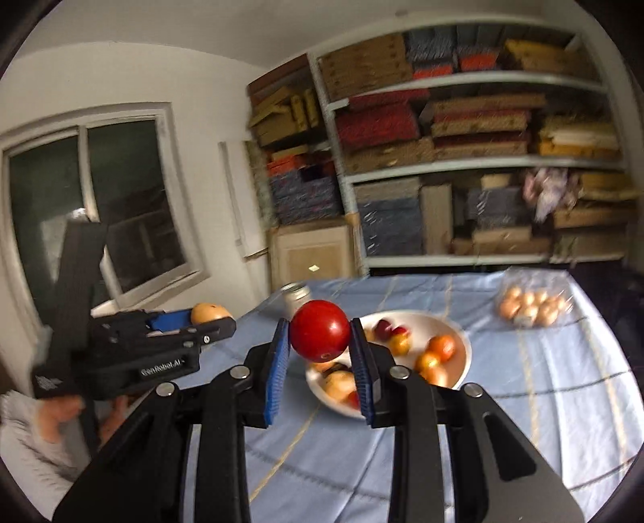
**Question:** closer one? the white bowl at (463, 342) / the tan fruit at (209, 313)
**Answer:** The tan fruit.

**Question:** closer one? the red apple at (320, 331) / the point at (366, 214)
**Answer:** The red apple at (320, 331).

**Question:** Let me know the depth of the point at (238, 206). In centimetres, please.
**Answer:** 159.4 centimetres.

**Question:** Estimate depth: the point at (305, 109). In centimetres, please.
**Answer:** 145.6 centimetres.

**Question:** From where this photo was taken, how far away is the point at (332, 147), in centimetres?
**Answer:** 138.9 centimetres.

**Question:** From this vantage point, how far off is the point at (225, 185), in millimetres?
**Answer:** 1524 millimetres.

